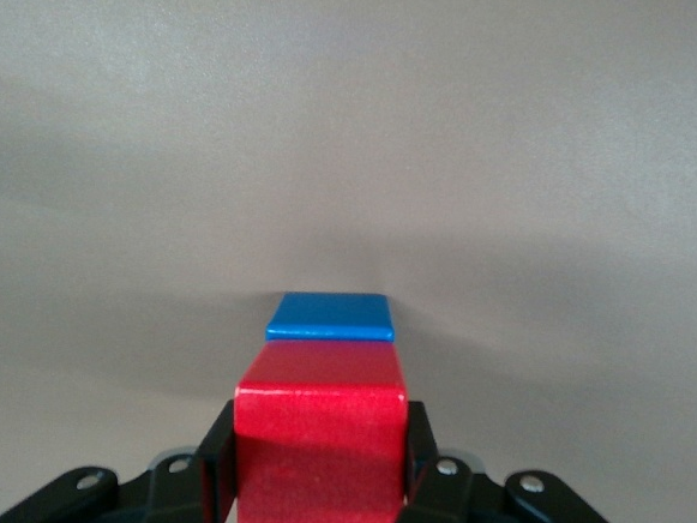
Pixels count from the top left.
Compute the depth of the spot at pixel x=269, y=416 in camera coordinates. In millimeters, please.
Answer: 141 millimeters
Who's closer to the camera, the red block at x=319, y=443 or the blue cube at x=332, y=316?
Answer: the red block
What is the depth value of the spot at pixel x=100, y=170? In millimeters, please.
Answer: 213 millimeters
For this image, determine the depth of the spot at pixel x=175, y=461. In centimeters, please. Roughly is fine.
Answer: 12 centimeters
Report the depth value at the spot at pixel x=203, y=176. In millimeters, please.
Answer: 213 millimeters
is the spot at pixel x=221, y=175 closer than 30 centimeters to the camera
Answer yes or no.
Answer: yes
